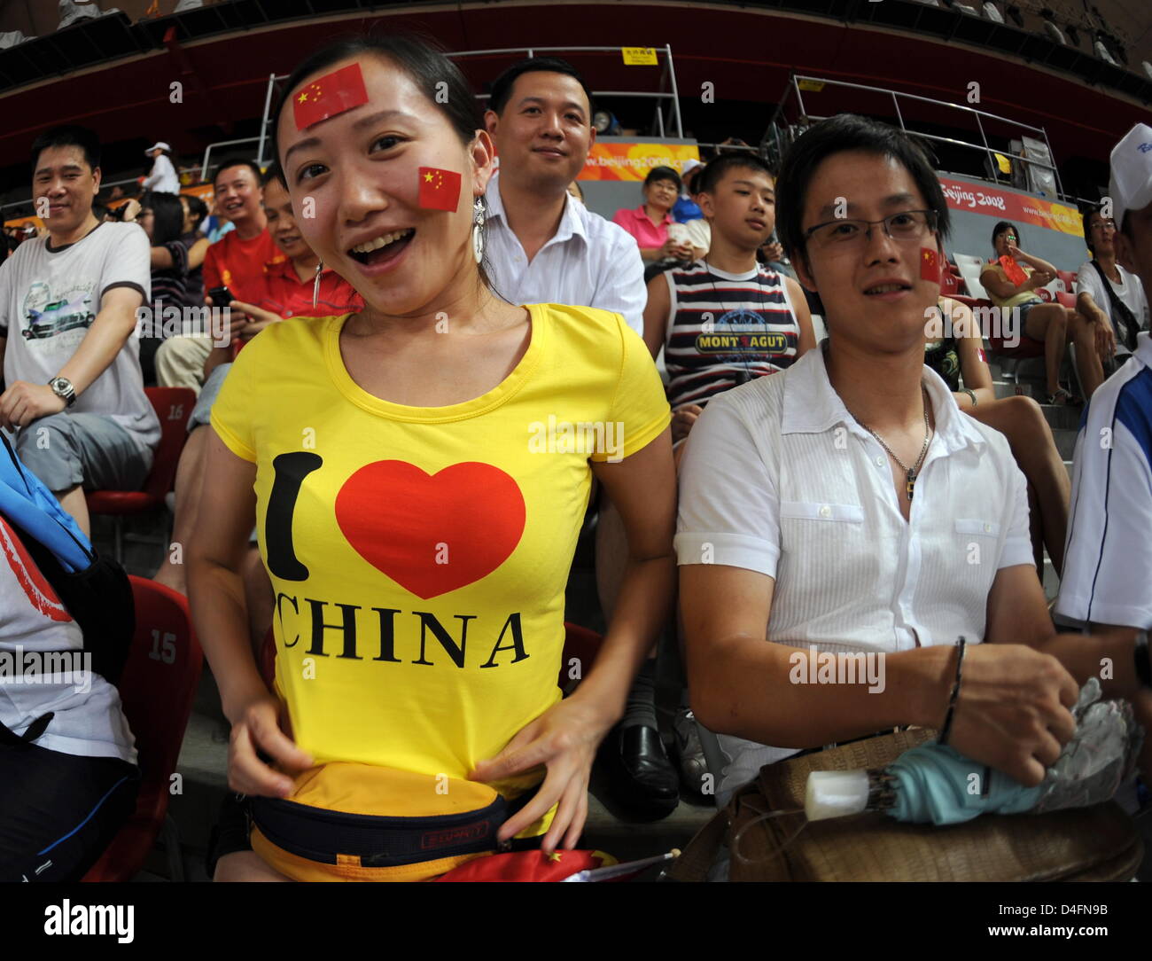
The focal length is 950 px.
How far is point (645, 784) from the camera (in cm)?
119.4
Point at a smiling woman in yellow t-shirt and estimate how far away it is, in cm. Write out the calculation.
Pixel: (419, 488)
Endpoints: (408, 44), (442, 868)
Size in pixels = √((442 - 408)² + (868 - 44)²) = 825 px
Real size ≈ 75.1 cm
Distance from the camera = focal length × real size / size in pixels = 950 × 75.1 / 825 = 86.5 cm
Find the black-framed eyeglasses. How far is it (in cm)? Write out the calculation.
Pixel: (864, 229)
Endpoints: (805, 237), (937, 220)
Size in pixels = √((937 - 805)² + (237 - 220)²) = 133 px
Real size ≈ 14.0 cm
Distance from the camera = focal length × real size / size in pixels = 950 × 14.0 / 133 = 100.0 cm
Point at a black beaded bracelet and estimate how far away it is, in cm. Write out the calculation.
Pixel: (953, 694)
Endpoints: (943, 743), (964, 640)
Size in pixels = √((964 - 943)² + (743 - 640)²) = 105 px
Real size ≈ 8.4 cm
Distance from the camera = focal length × real size / size in pixels = 950 × 8.4 / 105 = 76.0 cm
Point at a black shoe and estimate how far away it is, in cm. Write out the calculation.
Pixel: (640, 772)
Endpoints: (617, 726), (663, 817)
Size in pixels = √((663 - 617)² + (817 - 726)²) = 102 px
Real size ≈ 13.1 cm
Distance from the camera = focal length × real size / size in pixels = 950 × 13.1 / 102 = 122.0 cm
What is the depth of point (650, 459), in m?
0.928
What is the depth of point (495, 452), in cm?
84.8
